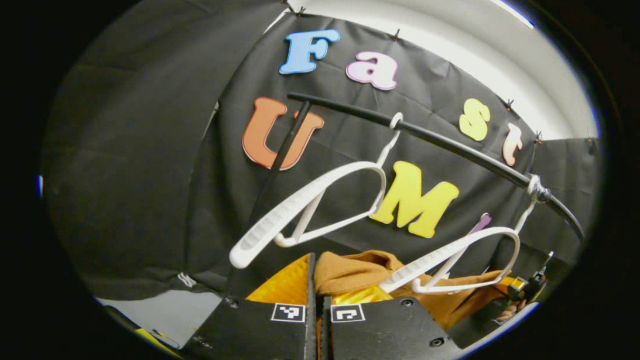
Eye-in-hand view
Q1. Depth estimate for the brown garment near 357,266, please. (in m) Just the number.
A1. 0.106

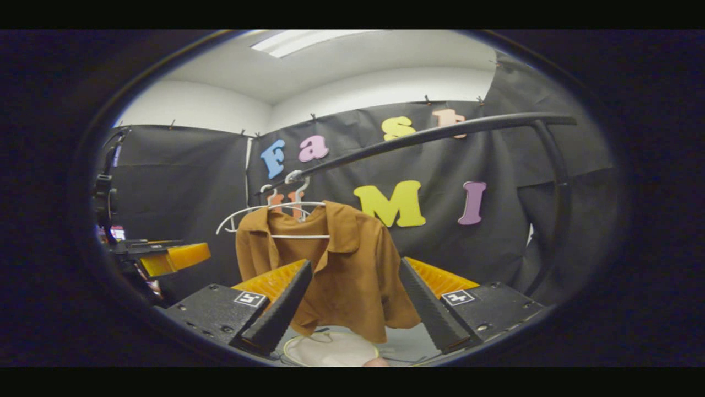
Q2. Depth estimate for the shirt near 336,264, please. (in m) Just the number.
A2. 0.417

